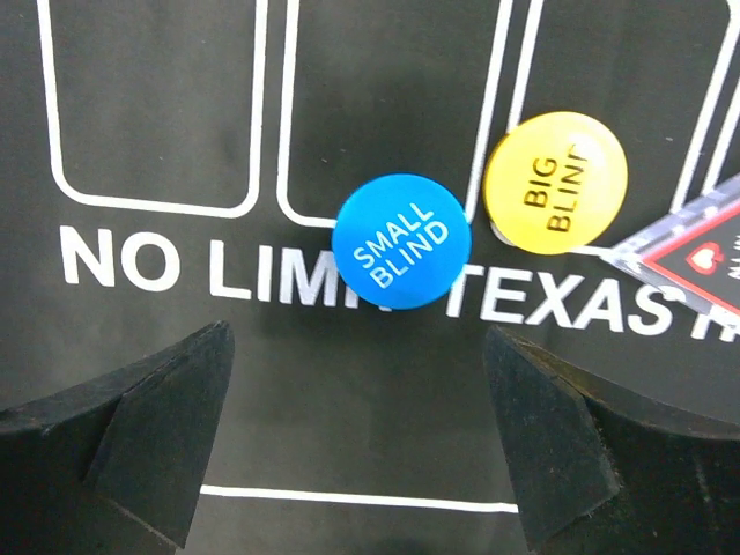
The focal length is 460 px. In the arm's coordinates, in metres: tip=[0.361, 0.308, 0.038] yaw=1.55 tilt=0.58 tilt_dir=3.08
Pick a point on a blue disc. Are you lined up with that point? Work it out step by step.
Blue disc: at (401, 242)
Where the gripper would land: (358, 302)
Error right in the image ≈ 0.016 m
Error up in the image ≈ 0.025 m
Image right, in the arm's axes = (cos(yaw), sin(yaw)) = (cos(1.55), sin(1.55)) = (0.021, 1.000)
Image up, in the arm's axes = (-sin(yaw), cos(yaw)) = (-1.000, 0.021)
Move = error right × image right + error up × image up = 0.016 × (0.021, 1.000) + 0.025 × (-1.000, 0.021) = (-0.025, 0.017) m
New position = tip + move = (0.361, 0.308) + (-0.025, 0.017) = (0.336, 0.325) m
Length of the move = √((-0.025)² + 0.017²) = 0.030 m
Lined up (within 0.02 m)? 0.030 ≥ 0.02, so no
